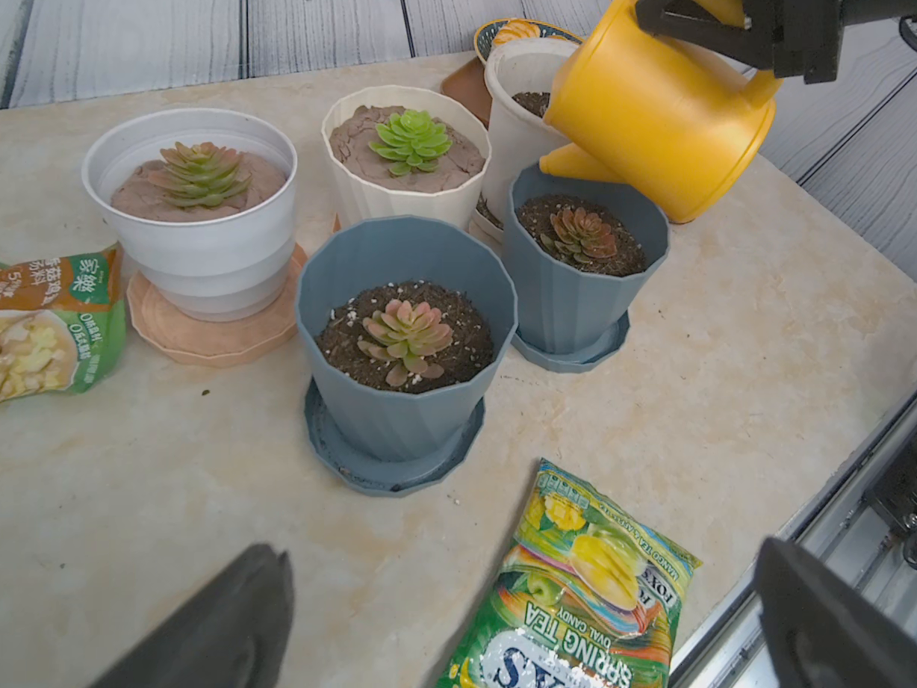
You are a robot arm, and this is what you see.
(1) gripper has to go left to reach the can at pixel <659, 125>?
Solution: no
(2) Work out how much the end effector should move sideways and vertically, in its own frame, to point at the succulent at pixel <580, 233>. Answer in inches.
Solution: The sideways and vertical offset from the gripper's axis to the succulent at pixel <580, 233> is 2.4 in to the right and 2.9 in down.
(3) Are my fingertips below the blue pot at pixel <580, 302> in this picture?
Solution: Yes.
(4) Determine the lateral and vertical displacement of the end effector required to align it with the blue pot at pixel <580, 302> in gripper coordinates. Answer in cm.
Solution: The alignment correction needed for the blue pot at pixel <580, 302> in the gripper's frame is 5.6 cm to the right and 10.5 cm down.
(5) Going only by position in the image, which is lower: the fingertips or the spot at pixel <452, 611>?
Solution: The spot at pixel <452, 611> is lower in the image.
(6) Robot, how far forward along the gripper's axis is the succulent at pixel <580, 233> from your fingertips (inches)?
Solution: Something like 12.7 in.
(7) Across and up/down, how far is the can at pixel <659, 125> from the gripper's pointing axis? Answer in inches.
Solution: To line the gripper up with the can at pixel <659, 125> in its own frame, it should move 3.5 in to the right and 1.1 in up.
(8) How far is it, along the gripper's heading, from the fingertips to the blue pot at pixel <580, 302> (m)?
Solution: The blue pot at pixel <580, 302>: 0.273 m.
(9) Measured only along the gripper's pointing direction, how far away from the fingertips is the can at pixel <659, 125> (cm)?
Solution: Roughly 23.9 cm ahead of the tips.
